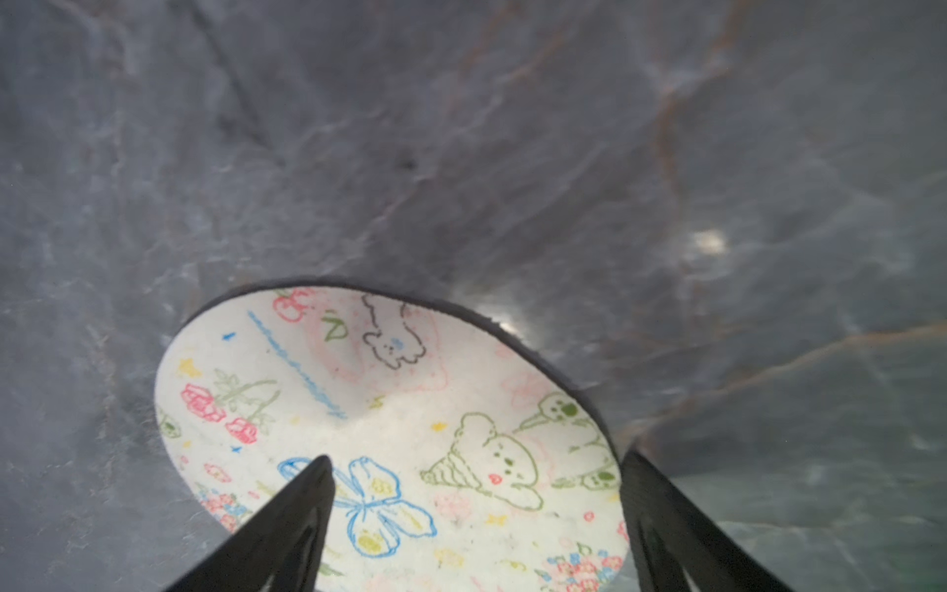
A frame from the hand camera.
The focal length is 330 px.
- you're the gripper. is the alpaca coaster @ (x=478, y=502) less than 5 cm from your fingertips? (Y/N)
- Y
